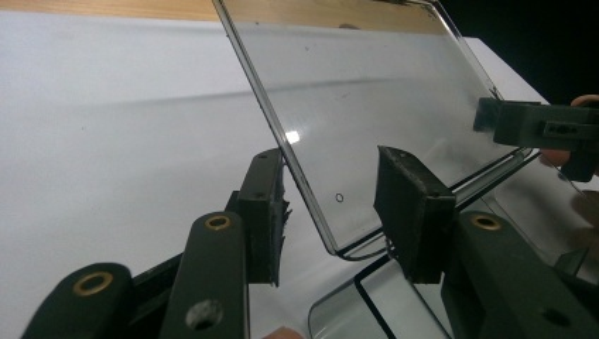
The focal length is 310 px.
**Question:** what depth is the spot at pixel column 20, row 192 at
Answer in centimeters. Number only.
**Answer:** 10.6

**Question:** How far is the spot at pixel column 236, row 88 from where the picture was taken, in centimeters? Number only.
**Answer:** 18.2

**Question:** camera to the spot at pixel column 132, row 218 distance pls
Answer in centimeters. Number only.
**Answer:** 11.6

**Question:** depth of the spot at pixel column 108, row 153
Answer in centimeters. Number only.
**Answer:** 12.7

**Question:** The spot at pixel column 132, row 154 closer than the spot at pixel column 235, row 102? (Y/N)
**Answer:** Y

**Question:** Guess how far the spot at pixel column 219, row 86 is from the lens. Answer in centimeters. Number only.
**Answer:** 17.7

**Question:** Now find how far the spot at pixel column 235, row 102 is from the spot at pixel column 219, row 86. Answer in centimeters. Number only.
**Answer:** 1.4

